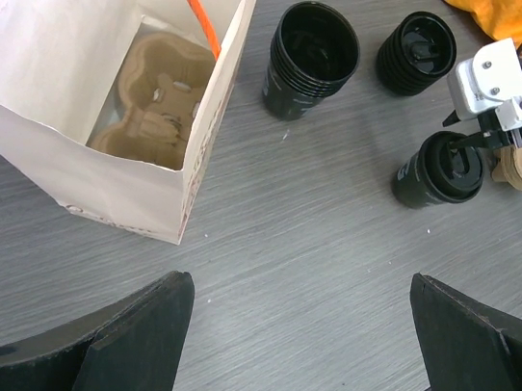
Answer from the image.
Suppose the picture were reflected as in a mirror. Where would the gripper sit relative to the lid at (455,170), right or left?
Right
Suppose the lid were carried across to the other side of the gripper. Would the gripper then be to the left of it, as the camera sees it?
No
